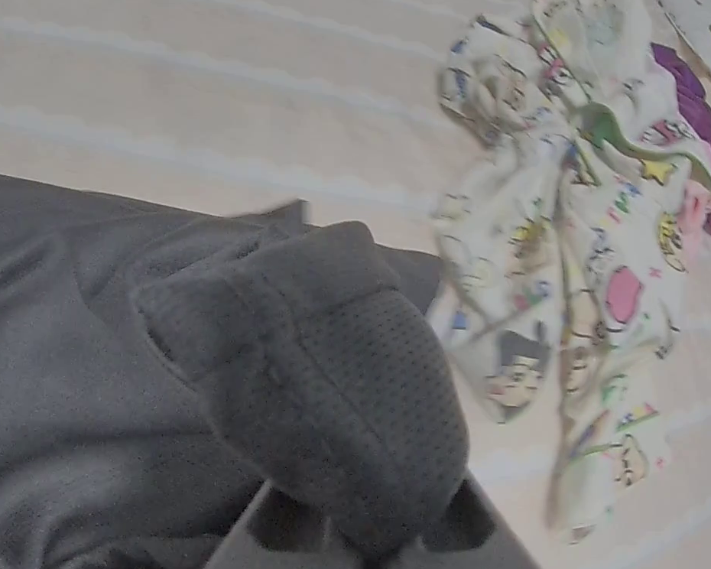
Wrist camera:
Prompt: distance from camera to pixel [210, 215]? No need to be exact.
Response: Depth: 19 centimetres.

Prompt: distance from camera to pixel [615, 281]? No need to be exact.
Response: Depth: 18 centimetres.

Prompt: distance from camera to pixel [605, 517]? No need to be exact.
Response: Depth: 18 centimetres.

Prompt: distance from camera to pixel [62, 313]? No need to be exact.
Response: Depth: 14 centimetres.

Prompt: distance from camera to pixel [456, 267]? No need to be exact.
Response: Depth: 22 centimetres.

